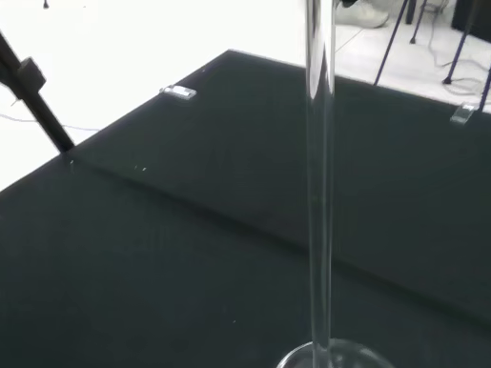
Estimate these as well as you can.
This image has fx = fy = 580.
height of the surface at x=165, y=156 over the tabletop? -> 0mm
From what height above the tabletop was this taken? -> 353mm
